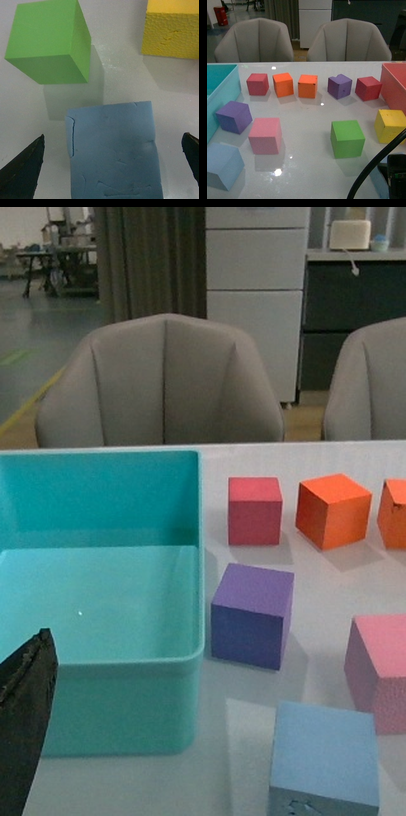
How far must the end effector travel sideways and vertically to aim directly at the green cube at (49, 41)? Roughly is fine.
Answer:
Left: 5 centimeters and up: 4 centimeters.
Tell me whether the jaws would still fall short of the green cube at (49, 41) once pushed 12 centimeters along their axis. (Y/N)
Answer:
N.
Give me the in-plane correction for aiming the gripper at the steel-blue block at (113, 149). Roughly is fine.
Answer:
Right: 1 centimeter and down: 1 centimeter.
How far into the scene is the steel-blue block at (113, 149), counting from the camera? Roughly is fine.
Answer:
11 centimeters.
